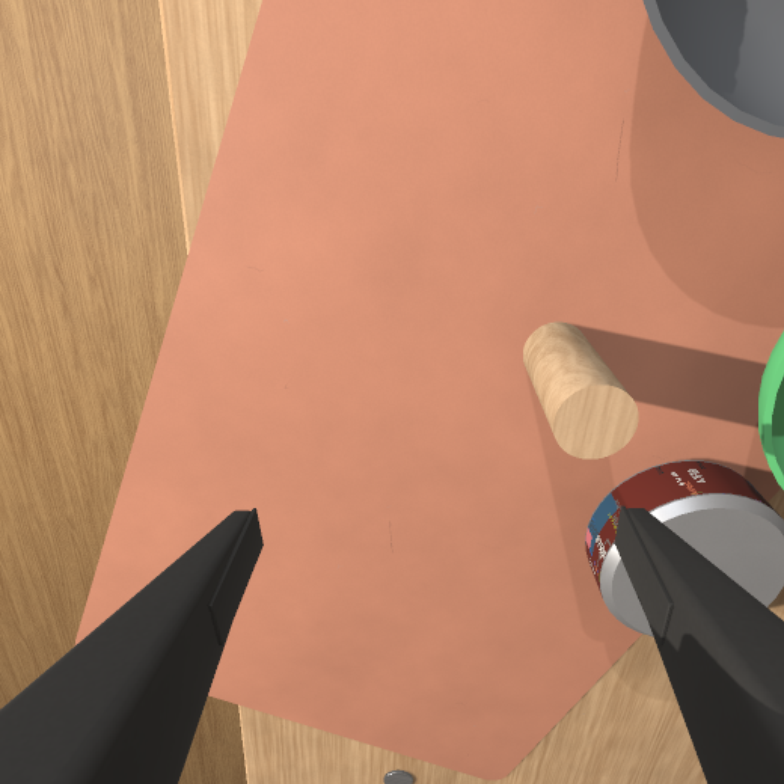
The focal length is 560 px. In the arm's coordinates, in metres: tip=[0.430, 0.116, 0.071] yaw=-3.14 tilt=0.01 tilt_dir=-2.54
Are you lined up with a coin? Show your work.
Coin: at (398, 780)
Where the gripper would land: (431, 312)
Offset right in the picture ≈ -0.027 m
Offset up in the picture ≈ -0.322 m
Picture right, in the arm's axes = (cos(yaw), sin(yaw)) = (cos(-3.14), sin(-3.14)) = (-1.000, -0.002)
Picture up, in the arm's axes = (-sin(yaw), cos(yaw)) = (0.002, -1.000)
Move = offset right × picture right + offset up × picture up = -0.027 × (-1.000, -0.002) + (-0.322) × (0.002, -1.000) = (0.026, 0.322) m
Target = tip + move = (0.430, 0.116) + (0.026, 0.322) = (0.456, 0.438) m
Length of the move = √(0.026² + 0.322²) = 0.323 m
Lined up (within 0.02 m)? 0.323 ≥ 0.02, so no
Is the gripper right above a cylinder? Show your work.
Cylinder: at (579, 392)
Where the gripper would land: (431, 312)
Offset right in the picture ≈ 0.046 m
Offset up in the picture ≈ -0.007 m
Picture right, in the arm's axes = (cos(yaw), sin(yaw)) = (cos(-3.14), sin(-3.14)) = (-1.000, -0.002)
Picture up, in the arm's axes = (-sin(yaw), cos(yaw)) = (0.002, -1.000)
Move = offset right × picture right + offset up × picture up = 0.046 × (-1.000, -0.002) + (-0.007) × (0.002, -1.000) = (-0.046, 0.007) m
Target = tip + move = (0.430, 0.116) + (-0.046, 0.007) = (0.384, 0.123) m
Length of the move = √((-0.046)² + 0.007²) = 0.047 m
Lined up (within 0.02 m)? 0.047 ≥ 0.02, so no
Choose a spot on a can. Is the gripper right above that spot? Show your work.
Can: at (703, 520)
Where the gripper would land: (431, 312)
Offset right in the picture ≈ 0.112 m
Offset up in the picture ≈ -0.080 m
Picture right, in the arm's axes = (cos(yaw), sin(yaw)) = (cos(-3.14), sin(-3.14)) = (-1.000, -0.002)
Picture up, in the arm's axes = (-sin(yaw), cos(yaw)) = (0.002, -1.000)
Move = offset right × picture right + offset up × picture up = 0.112 × (-1.000, -0.002) + (-0.080) × (0.002, -1.000) = (-0.112, 0.080) m
Target = tip + move = (0.430, 0.116) + (-0.112, 0.080) = (0.318, 0.196) m
Length of the move = √((-0.112)² + 0.080²) = 0.138 m
Lined up (within 0.02 m)? 0.138 ≥ 0.02, so no
